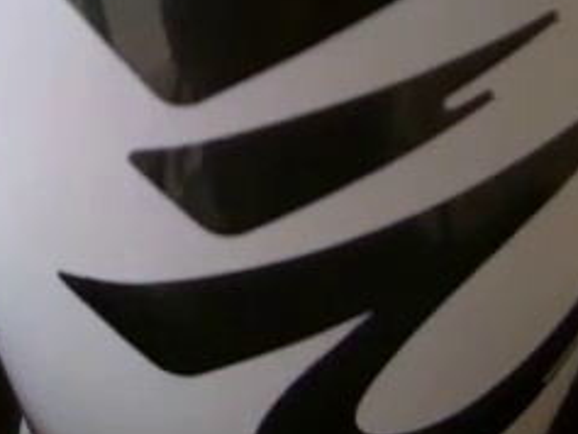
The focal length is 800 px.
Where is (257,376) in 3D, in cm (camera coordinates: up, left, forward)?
(-1.3, 0.3, 6.6)

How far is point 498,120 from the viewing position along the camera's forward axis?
0.057 meters

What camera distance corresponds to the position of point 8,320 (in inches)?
2.79

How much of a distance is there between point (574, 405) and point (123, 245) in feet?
0.173

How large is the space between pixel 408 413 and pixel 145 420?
0.074 ft

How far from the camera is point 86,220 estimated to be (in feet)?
0.194

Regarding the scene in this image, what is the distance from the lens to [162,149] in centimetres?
5.5

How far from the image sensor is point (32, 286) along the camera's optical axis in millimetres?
65

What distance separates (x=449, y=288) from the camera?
64 mm

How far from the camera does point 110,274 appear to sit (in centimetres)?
6.2

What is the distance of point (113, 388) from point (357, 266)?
0.025 metres

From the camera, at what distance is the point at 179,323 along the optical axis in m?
0.063

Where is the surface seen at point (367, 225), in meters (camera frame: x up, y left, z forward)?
(-0.001, -0.005, 0.059)

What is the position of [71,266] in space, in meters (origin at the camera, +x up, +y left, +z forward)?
(-0.004, 0.017, 0.062)

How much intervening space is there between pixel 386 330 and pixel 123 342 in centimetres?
2.1

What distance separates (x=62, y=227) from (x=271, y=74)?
0.021 meters

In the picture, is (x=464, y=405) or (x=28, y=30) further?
(x=464, y=405)

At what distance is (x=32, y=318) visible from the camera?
0.224ft
